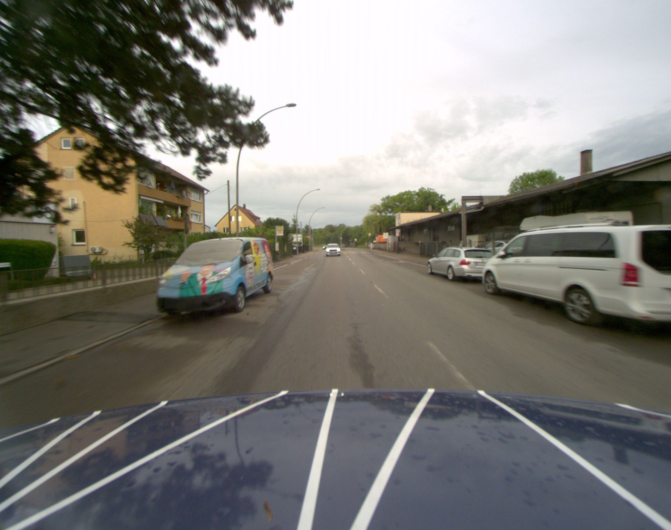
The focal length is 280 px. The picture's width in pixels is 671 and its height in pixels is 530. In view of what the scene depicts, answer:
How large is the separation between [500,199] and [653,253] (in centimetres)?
1695

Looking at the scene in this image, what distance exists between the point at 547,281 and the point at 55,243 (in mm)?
24450

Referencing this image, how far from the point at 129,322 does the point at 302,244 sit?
1957 inches

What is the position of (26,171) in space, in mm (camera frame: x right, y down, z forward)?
(-7252, -2190, 6539)

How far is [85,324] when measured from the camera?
6292 mm

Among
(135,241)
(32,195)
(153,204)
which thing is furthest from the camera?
(153,204)

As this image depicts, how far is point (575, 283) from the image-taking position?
5.49 m

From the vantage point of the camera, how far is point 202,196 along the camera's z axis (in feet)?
123

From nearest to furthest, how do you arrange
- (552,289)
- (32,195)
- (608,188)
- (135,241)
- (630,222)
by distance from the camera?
(552,289)
(32,195)
(630,222)
(608,188)
(135,241)

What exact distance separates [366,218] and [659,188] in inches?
2558

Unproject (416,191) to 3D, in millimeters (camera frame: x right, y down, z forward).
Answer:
(19957, -18166, 68899)

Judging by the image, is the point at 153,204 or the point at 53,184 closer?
the point at 53,184

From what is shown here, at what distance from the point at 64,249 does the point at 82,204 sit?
4.17 m

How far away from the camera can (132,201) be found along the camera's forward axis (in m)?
24.2

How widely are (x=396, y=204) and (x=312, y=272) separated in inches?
2377

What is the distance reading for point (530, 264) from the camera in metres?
6.82

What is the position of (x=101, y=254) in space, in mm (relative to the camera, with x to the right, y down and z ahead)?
(-20148, -955, 24463)

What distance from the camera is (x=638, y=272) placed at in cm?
441

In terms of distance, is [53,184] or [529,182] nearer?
[53,184]

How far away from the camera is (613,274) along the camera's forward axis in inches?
187

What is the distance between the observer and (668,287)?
4368mm

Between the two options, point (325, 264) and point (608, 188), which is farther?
point (325, 264)

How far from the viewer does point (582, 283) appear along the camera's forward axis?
532 cm
